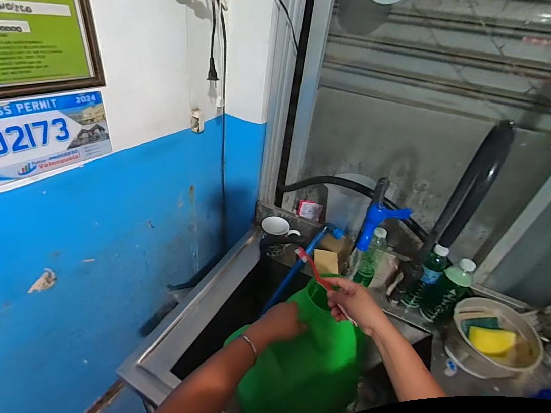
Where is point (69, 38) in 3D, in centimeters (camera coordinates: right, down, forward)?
(-34.2, -27.9, 45.7)

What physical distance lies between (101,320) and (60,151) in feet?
1.64

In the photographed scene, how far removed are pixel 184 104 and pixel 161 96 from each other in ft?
0.25

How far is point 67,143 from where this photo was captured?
20.48 inches

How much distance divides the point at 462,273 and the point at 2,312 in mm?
1010

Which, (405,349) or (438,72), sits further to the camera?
(438,72)

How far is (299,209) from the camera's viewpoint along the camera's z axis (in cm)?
105.9

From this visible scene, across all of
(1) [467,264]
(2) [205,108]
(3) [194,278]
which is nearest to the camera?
(1) [467,264]

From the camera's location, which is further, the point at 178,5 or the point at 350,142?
the point at 350,142

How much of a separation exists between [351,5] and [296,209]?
71.3 centimetres

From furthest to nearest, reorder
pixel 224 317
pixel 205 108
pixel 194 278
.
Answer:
pixel 194 278 → pixel 224 317 → pixel 205 108

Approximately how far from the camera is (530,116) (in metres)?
0.81

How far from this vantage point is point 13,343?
57.7 centimetres

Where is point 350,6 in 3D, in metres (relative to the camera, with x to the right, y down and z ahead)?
(0.245, -0.661, 0.943)

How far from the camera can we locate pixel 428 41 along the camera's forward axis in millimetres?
815

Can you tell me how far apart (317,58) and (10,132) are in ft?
2.37

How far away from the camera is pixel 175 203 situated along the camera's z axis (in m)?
0.84

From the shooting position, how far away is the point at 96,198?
612 mm

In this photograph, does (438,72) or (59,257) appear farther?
(438,72)

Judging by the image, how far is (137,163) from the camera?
0.68m

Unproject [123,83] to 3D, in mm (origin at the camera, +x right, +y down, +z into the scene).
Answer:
(-311, -251, 566)

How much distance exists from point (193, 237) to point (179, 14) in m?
0.67

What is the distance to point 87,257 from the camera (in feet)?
2.14
